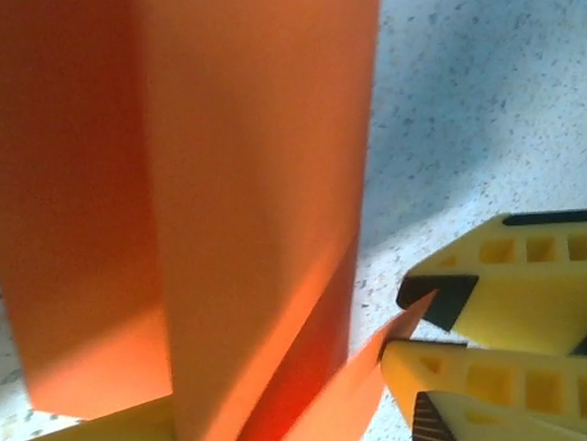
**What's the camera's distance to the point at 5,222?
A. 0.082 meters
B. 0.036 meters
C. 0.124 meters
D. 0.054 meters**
A.

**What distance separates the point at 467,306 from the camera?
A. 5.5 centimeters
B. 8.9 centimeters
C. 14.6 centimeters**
C.

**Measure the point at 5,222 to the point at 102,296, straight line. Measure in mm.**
23 millimeters

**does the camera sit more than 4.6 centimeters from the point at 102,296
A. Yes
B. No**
A.

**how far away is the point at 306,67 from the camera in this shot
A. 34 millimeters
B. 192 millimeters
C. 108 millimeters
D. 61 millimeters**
C.

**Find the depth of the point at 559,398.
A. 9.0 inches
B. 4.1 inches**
B.

